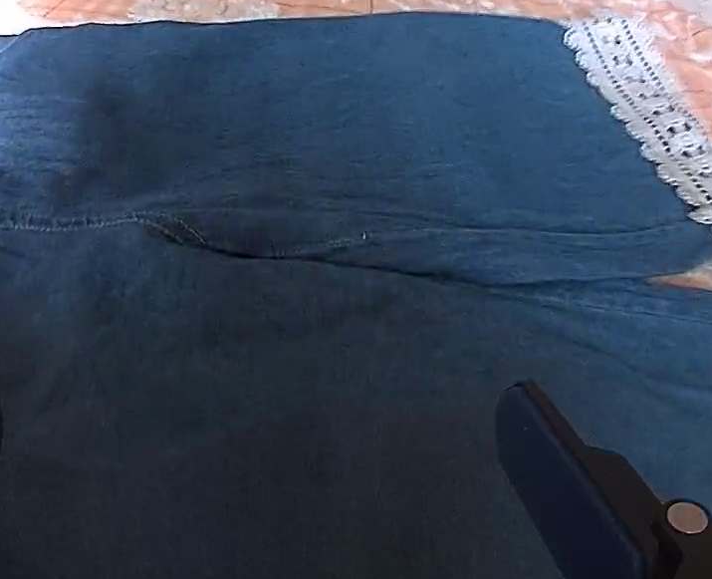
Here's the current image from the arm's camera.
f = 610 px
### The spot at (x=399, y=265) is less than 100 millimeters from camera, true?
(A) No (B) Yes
(A)

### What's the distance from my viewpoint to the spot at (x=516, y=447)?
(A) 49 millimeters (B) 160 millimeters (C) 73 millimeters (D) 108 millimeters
(D)

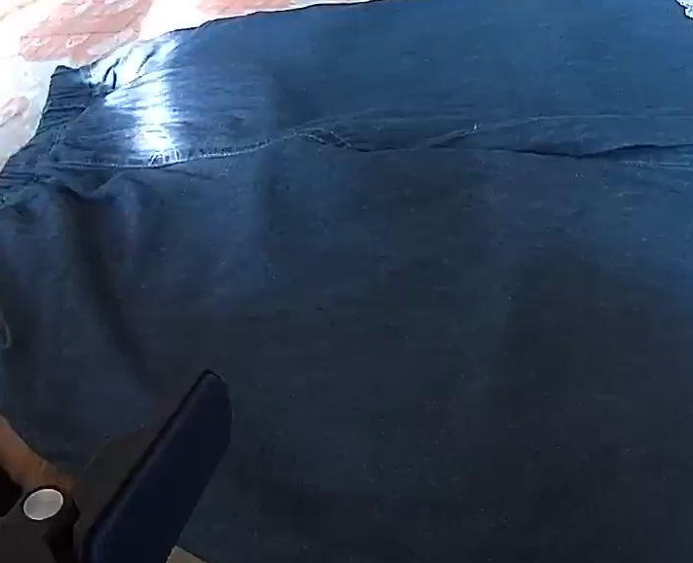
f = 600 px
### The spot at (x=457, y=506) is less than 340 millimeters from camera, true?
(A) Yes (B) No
(A)

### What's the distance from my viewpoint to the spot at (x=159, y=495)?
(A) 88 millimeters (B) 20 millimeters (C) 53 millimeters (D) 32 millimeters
(A)

